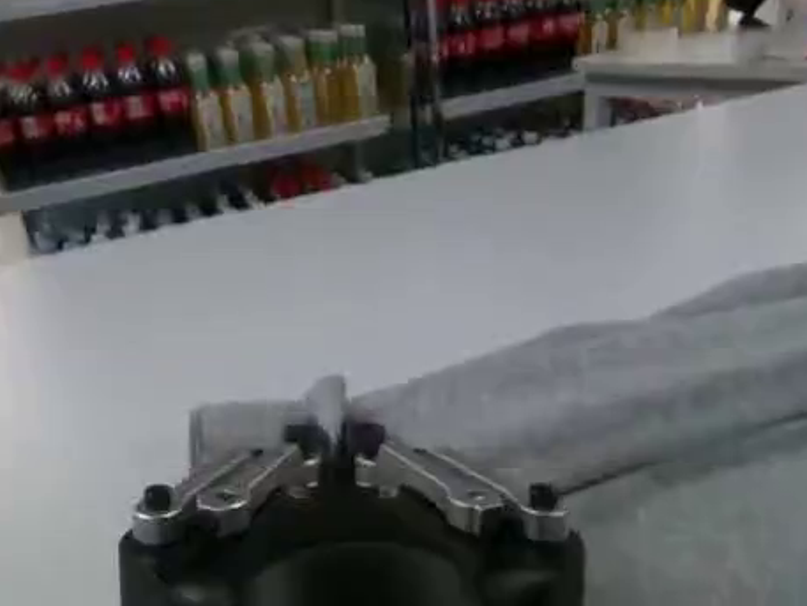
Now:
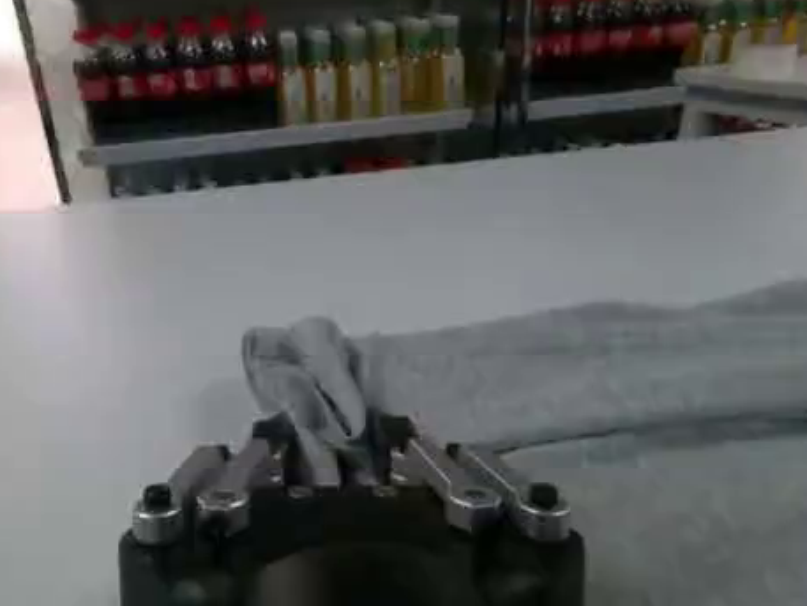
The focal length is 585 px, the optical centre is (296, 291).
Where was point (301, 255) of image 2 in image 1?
[244, 303]
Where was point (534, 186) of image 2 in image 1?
[471, 196]
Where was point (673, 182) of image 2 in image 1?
[605, 177]
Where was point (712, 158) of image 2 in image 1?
[634, 147]
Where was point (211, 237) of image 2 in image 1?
[142, 294]
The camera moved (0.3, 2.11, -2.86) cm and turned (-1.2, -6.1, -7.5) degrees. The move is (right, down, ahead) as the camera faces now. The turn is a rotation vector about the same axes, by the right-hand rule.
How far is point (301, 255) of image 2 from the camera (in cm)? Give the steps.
In image 1: (244, 303)
Lens distortion: small
Corrected for the turn = (244, 303) rotated by (1.2, 6.1, 7.5) degrees = (306, 288)
Parallax in y = 288 − 255 = 33 px
Pixels from centre = 288 − 291 = -3 px
Depth = (focal length × move down − pixels from centre × move ahead) ÷ parallax = (585 × 2.11 − (-3) × (-2.86)) ÷ 33 = (1234.35 − 8.58) ÷ 33 = 1225.77 ÷ 33 = 37.1 cm
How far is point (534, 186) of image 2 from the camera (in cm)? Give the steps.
In image 1: (471, 196)
Lens distortion: small
Corrected for the turn = (471, 196) rotated by (1.2, 6.1, 7.5) degrees = (554, 208)
Parallax in y = 208 − 186 = 22 px
Pixels from centre = 208 − 291 = -83 px
Depth = (focal length × move down − pixels from centre × move ahead) ÷ parallax = (585 × 2.11 − (-83) × (-2.86)) ÷ 22 = (1234.35 − 237.38) ÷ 22 = 996.97 ÷ 22 = 45.3 cm
